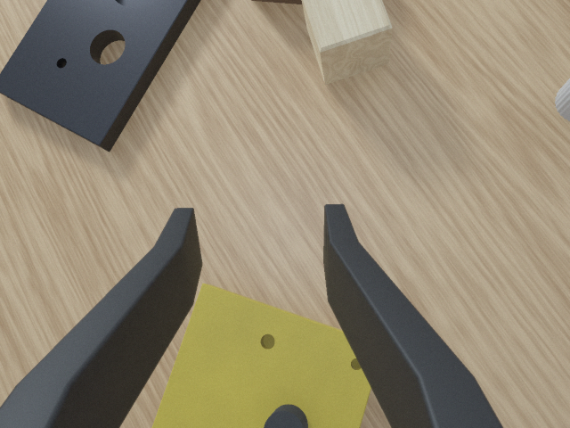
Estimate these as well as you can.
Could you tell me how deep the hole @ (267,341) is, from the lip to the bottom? About 0.7cm
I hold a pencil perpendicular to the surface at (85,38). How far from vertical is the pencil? About 0°
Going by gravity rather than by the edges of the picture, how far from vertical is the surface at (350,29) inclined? About 90°
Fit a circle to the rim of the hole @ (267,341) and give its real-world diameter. About 0.7cm
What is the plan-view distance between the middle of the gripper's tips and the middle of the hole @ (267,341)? About 4.2cm
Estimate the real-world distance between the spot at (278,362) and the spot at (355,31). About 16.8cm
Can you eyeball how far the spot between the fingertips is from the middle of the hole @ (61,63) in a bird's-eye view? About 19.3cm
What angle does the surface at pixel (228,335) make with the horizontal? About 0°
